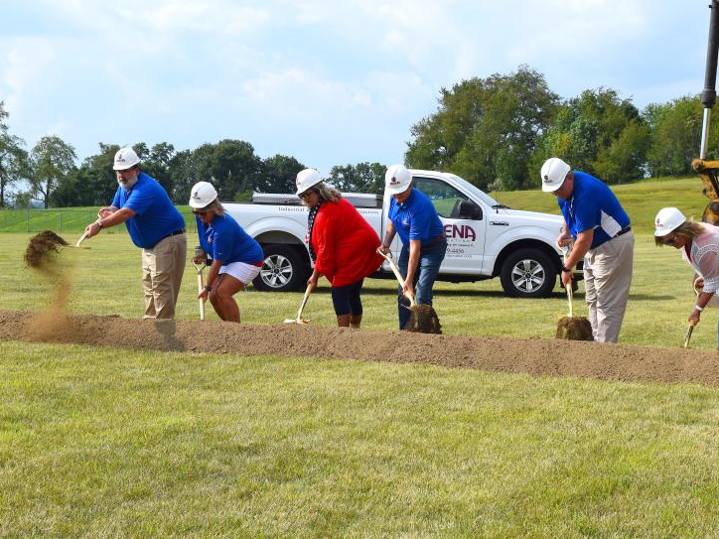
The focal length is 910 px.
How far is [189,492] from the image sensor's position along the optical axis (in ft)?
13.9

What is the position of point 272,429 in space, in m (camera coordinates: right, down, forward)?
(-0.51, 0.94, 5.38)

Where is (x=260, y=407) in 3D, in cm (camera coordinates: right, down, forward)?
(-65, 90, 598)

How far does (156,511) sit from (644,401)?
3601 millimetres

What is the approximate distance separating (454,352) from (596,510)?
12.1 feet

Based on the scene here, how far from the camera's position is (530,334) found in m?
10.2

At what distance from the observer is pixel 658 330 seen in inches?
416

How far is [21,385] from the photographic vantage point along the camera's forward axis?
6.60 metres

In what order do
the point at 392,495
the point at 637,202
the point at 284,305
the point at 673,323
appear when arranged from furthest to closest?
the point at 637,202 > the point at 284,305 > the point at 673,323 > the point at 392,495

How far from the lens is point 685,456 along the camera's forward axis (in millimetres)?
4801

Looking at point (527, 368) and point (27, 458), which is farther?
point (527, 368)

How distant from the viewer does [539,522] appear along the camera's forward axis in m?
3.85

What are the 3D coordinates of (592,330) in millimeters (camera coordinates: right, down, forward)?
(2197, 572, 8475)

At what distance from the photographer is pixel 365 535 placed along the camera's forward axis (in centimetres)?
370

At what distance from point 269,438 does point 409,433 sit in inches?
31.7

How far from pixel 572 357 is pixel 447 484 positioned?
3.25m

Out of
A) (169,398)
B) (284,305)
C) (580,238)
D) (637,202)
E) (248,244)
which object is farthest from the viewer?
(637,202)

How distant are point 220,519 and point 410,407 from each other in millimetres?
2292

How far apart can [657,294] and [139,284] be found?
9.14m

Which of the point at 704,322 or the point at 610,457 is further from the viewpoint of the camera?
the point at 704,322

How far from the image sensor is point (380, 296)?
1470cm

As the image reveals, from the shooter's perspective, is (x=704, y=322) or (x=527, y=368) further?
(x=704, y=322)

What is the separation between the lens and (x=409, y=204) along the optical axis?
9103 millimetres
